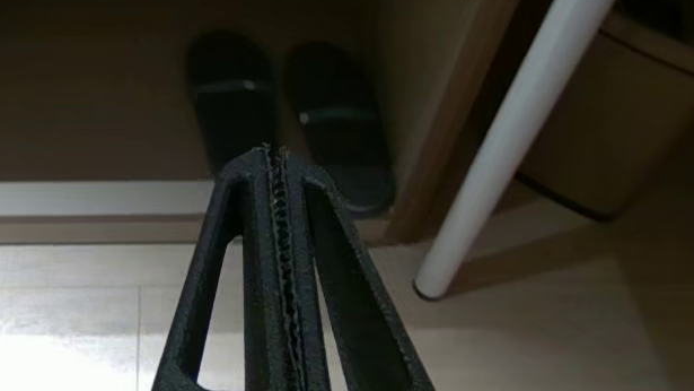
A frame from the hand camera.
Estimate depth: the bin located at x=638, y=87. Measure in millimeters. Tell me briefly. The estimated depth of the bin located at x=638, y=87 from the camera is 859 mm.
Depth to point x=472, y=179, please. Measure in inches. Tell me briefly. The camera is separated from point x=472, y=179 by 28.8 in.
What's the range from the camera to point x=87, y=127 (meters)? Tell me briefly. Looking through the camera, point x=87, y=127 is about 0.886 m away.
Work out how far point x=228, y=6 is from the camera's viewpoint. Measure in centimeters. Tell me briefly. The estimated depth of point x=228, y=6 from the camera is 103.5 cm.
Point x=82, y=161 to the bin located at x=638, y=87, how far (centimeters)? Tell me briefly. Measured in 3D, the distance from point x=82, y=161 to the bin located at x=638, y=87 is 63.1 cm.
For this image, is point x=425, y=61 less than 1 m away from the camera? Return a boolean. true
